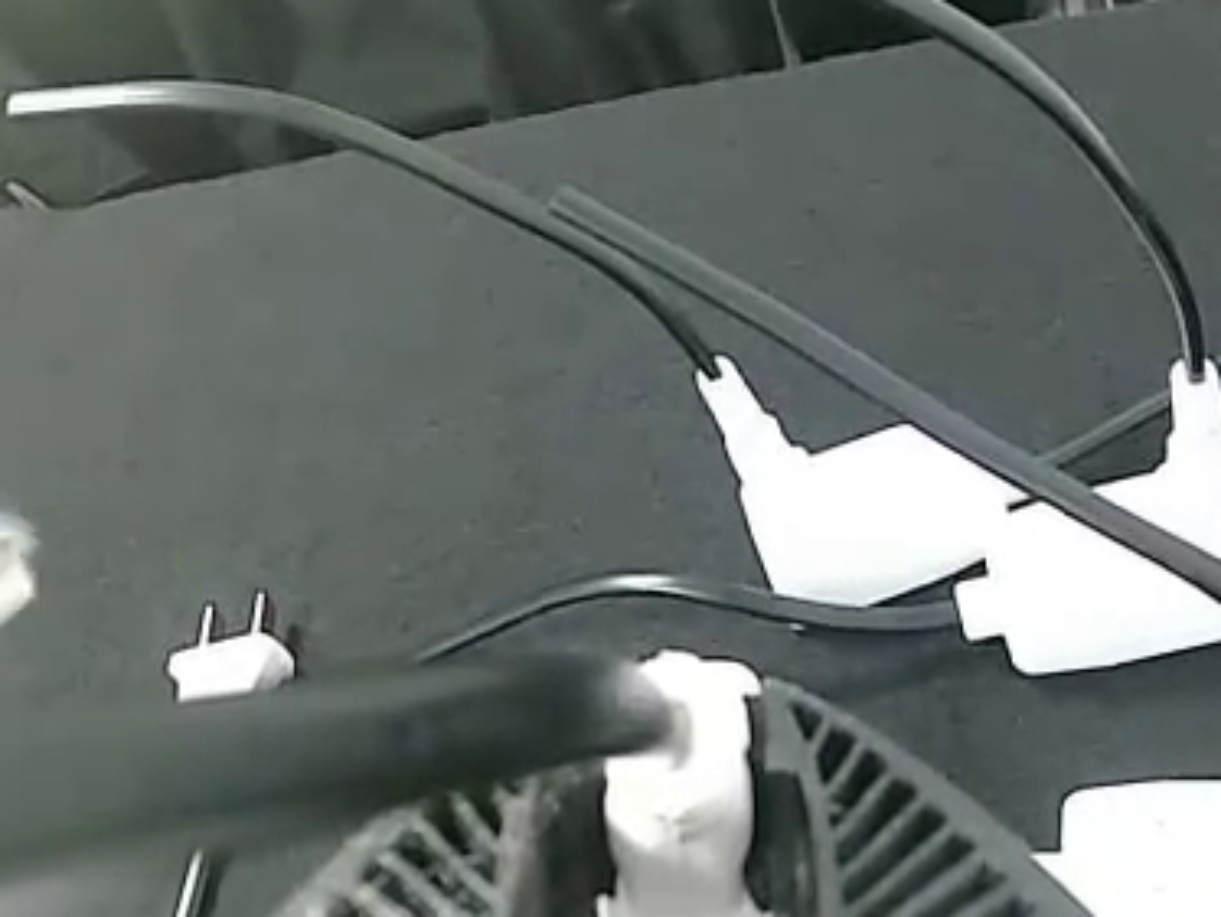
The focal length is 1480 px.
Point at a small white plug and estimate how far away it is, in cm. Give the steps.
Pixel: (677, 804)
Endpoints: (605, 809), (752, 809)
Span in pixels = 752 - 605 = 147 px
Real span ≈ 1.2 cm
Distance from the camera = focal length × real span / span in pixels = 1480 × 1.2 / 147 = 12.1 cm
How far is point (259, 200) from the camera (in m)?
0.458
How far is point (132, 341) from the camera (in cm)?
42.5
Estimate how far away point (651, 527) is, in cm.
32.4
